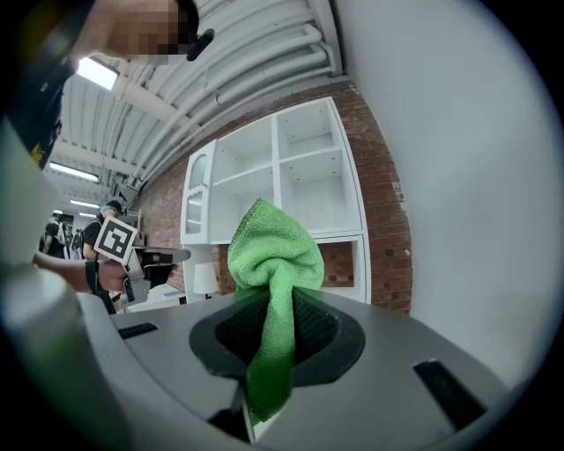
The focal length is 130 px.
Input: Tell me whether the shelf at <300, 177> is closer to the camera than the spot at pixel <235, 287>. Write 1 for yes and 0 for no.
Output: 1
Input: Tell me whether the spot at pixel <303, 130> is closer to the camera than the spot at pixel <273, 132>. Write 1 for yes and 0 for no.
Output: 0
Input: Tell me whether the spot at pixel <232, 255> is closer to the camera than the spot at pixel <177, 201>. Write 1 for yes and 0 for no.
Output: 1
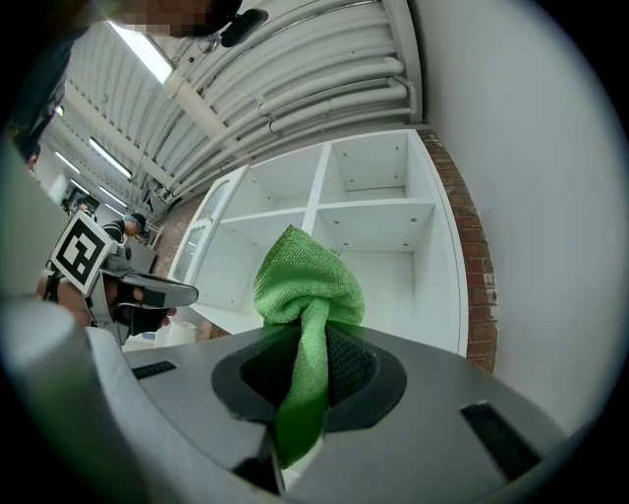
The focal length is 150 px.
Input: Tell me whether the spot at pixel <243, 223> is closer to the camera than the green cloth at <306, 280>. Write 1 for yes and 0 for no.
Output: 0
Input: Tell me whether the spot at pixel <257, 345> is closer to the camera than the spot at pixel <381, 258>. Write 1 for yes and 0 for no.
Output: 1
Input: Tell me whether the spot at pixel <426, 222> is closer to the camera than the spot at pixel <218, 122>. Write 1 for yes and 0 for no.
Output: 1
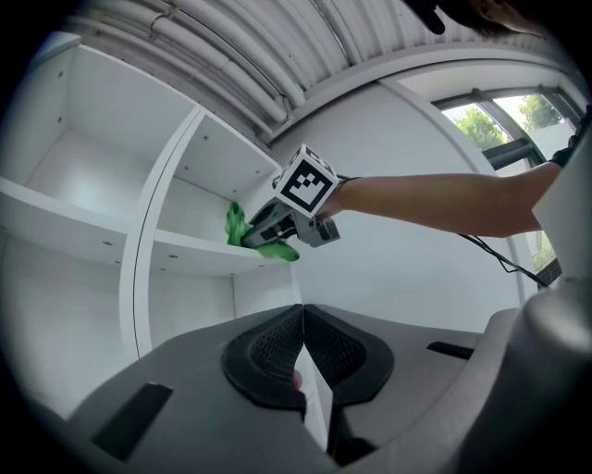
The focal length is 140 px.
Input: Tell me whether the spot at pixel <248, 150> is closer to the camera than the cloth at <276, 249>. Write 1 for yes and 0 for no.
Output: 0
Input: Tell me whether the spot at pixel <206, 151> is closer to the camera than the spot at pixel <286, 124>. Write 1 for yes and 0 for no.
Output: 1
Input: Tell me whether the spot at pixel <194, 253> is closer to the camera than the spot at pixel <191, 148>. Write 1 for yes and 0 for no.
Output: 1
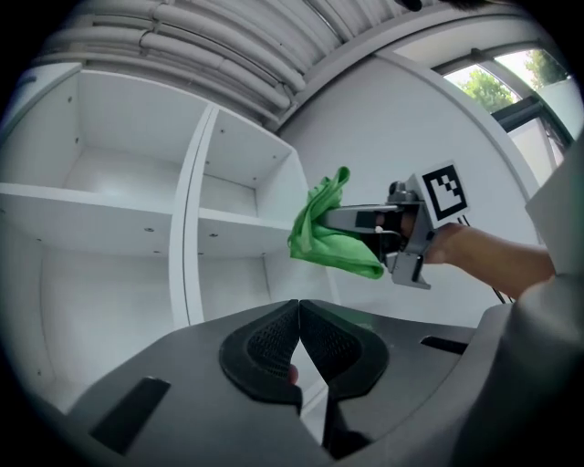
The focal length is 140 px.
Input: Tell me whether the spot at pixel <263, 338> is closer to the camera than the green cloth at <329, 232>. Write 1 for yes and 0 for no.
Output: 1
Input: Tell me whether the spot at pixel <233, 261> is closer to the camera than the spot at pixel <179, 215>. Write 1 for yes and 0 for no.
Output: 0
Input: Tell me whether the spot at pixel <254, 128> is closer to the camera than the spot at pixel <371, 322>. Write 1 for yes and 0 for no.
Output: 0
